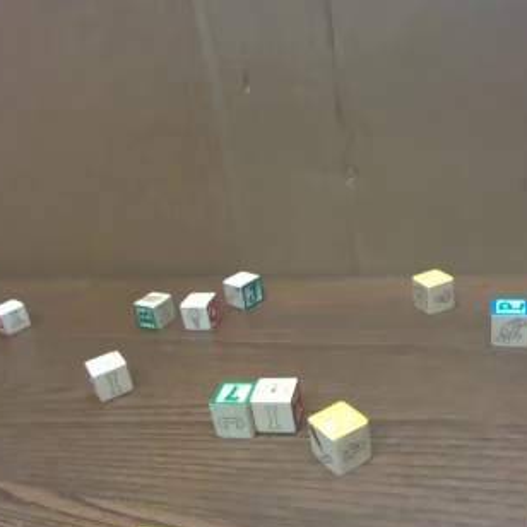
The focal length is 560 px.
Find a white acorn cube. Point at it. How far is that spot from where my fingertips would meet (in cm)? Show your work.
Where the fingertips would meet: pixel (271, 509), depth ≈ 9.5 cm
White acorn cube: pixel (336, 425), depth ≈ 35.5 cm
Forward = object depth − fingertip depth = 35.5 − 9.5 = 26.0 cm
Right of the fingertips ≈ 4.1 cm
Down from the fingertips ≈ 4.1 cm
Distance = √(forward² + right² + down²) = √(26.0² + 4.1² + 4.1²) = 26.6 cm
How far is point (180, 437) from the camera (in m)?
0.421
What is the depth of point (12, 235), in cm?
86.1
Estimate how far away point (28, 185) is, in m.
0.797
